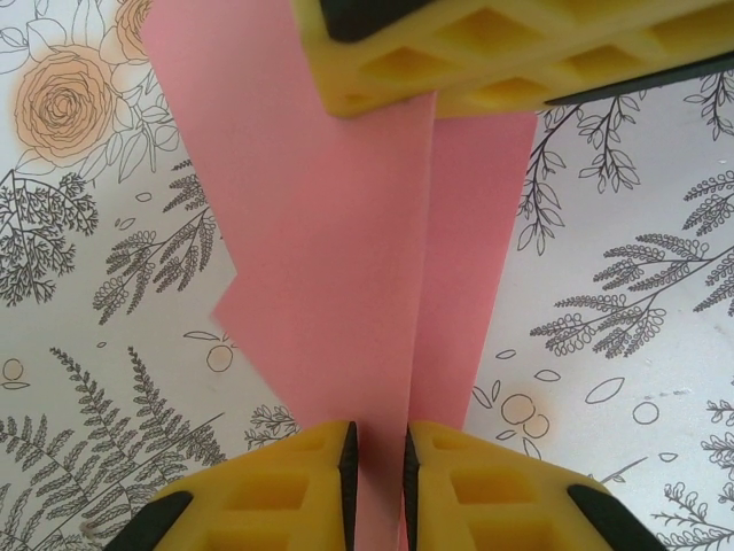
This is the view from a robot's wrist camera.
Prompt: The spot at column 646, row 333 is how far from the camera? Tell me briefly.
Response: Roughly 117 mm.

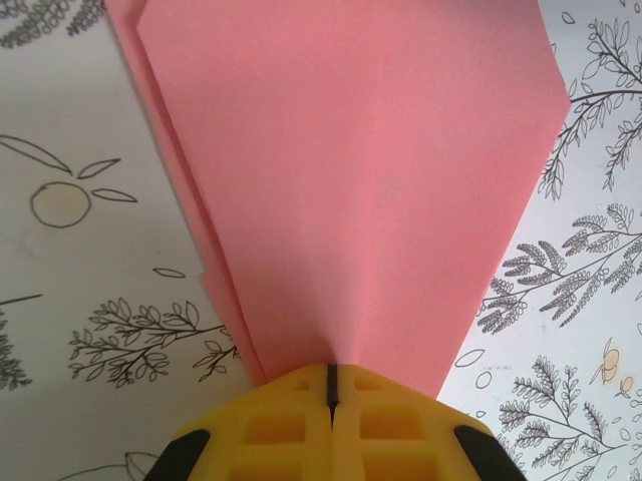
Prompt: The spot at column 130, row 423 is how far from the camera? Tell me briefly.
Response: Roughly 78 mm.

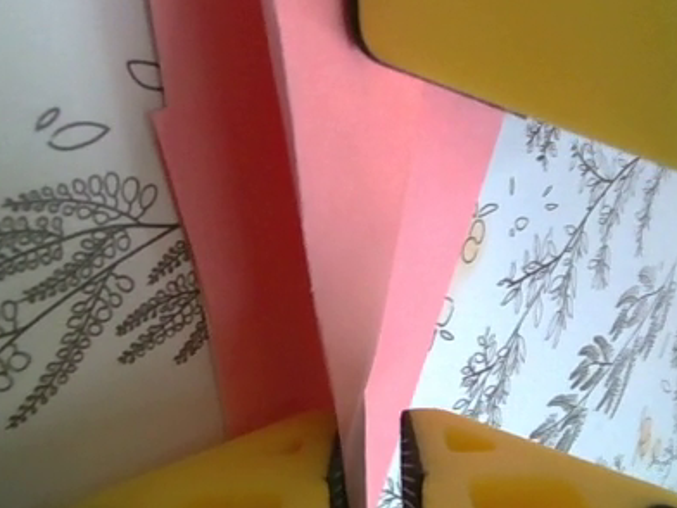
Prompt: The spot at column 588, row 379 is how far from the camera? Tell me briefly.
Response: Roughly 183 mm.

